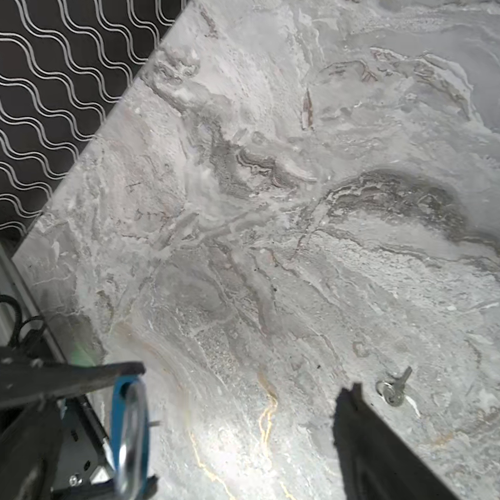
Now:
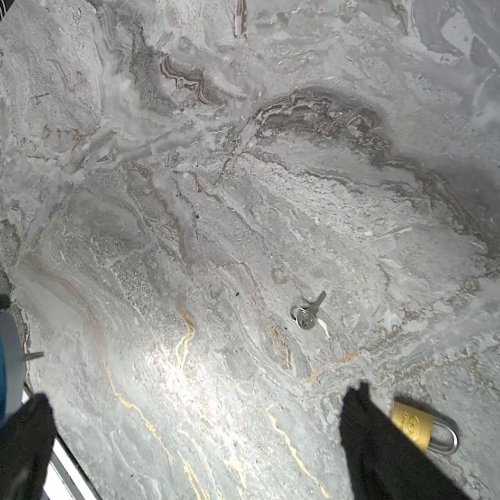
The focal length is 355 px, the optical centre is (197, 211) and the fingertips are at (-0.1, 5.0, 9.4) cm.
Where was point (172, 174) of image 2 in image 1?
[249, 250]
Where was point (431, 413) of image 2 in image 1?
out of view
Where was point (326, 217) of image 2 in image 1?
[404, 291]
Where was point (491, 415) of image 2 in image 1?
out of view
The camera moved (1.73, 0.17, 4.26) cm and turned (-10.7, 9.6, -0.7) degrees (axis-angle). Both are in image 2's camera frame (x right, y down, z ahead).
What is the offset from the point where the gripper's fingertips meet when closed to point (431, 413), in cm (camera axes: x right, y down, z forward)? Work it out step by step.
In image 1: out of view, so can't triangulate
Depth by eye ≈ 25.1 cm
Right of the camera ≈ 16.6 cm
Down from the camera ≈ 13.4 cm
From the fingertips = (right, down, depth) - fingertips = (16.6, 13.4, 25.1) - (-0.1, 5.0, 9.4) = (16.7, 8.4, 15.7) cm
Would closing now pinch that exact spot? no
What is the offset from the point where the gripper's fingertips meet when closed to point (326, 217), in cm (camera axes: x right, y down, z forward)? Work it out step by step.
In image 1: (404, 291)
Lens distortion: small
Without the rotation = (404, 291) rotated by (10.7, -9.6, 0.7) degrees = (327, 222)
Parallax in y = 222 - 217 = 5 px, too small to triangulate
Depth by eye ≈ 29.6 cm
Right of the camera = (x - centre x) * depth / focal length = (326 - 197) * 29.6 / 355 = 10.8 cm
Down from the camera = (y - centre y) * depth / focal length = (217 - 211) * 29.6 / 355 = 0.5 cm
From the fingertips = (right, down, depth) - fingertips = (10.8, 0.5, 29.6) - (-0.1, 5.0, 9.4) = (10.9, -4.5, 20.2) cm
Would closing now pinch that exact spot? no
